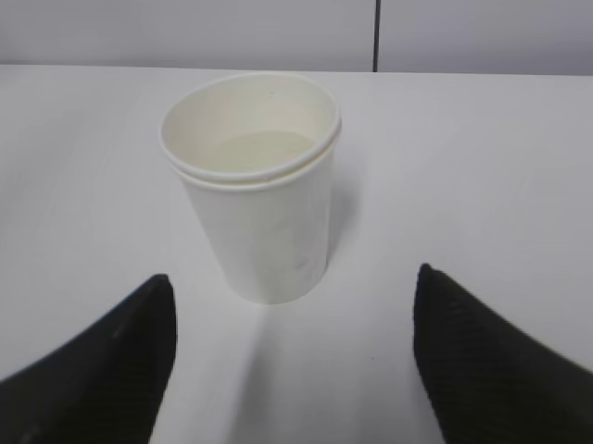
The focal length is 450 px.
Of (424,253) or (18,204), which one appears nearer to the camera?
(424,253)

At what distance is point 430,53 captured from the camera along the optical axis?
38.1 centimetres

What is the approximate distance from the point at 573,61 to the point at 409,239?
24.9 cm

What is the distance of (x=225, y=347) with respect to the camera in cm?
20.6

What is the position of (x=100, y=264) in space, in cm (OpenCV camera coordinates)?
(-10.8, 3.2, 24.9)

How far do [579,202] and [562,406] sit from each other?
0.747 feet

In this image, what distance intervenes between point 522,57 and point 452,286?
33.9 cm

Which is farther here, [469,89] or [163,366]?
[469,89]

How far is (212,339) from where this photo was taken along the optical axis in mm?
209

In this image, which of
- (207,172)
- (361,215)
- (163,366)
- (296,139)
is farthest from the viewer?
(361,215)

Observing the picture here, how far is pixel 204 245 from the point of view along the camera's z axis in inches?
9.95

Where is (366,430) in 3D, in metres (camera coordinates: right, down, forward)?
(0.026, 0.086, 0.175)

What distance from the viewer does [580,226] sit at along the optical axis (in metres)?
0.24

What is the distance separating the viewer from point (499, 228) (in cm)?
24.6

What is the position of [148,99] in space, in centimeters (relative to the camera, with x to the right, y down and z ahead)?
(-12.4, -8.8, 37.9)

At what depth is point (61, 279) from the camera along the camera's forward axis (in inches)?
9.56

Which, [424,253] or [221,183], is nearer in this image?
[221,183]

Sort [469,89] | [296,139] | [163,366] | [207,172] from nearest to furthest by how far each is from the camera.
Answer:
[163,366]
[207,172]
[296,139]
[469,89]

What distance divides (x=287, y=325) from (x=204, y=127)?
9.8 cm

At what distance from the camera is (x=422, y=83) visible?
14.37 inches

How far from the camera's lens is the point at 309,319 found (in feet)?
0.70

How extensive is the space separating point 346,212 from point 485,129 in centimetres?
12.5

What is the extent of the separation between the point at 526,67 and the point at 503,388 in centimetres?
37.0
